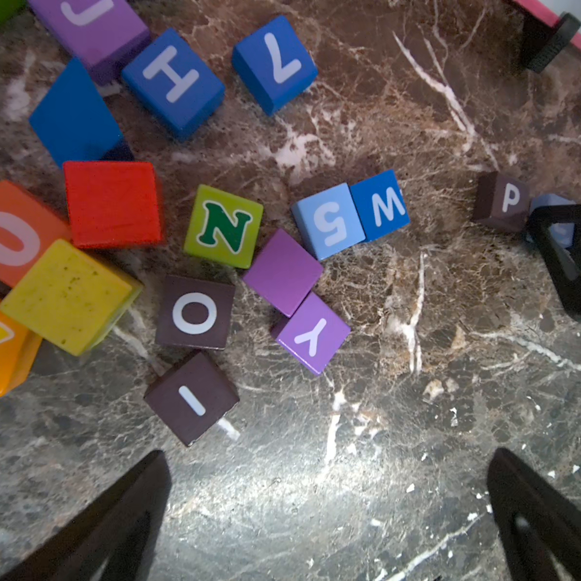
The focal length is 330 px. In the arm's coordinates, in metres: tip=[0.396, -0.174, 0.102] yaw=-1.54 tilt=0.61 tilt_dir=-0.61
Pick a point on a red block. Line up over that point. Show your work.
Red block: pixel (111, 203)
Going straight down, the gripper lands at: (266, 385)
Gap right in the picture ≈ -0.064 m
Gap up in the picture ≈ 0.078 m
Picture right, in the arm's axes = (cos(yaw), sin(yaw)) = (cos(-1.54), sin(-1.54)) = (0.031, -1.000)
Picture up, in the arm's axes = (-sin(yaw), cos(yaw)) = (1.000, 0.031)
Move = gap right · picture right + gap up · picture up = -0.064 · (0.031, -1.000) + 0.078 · (1.000, 0.031) = (0.076, 0.066) m
New position = tip + move = (0.396, -0.174) + (0.076, 0.066) = (0.472, -0.108) m
Length of the move = √(0.076² + 0.066²) = 0.101 m
Already lined up (within 0.02 m)? 0.101 ≥ 0.02, so no
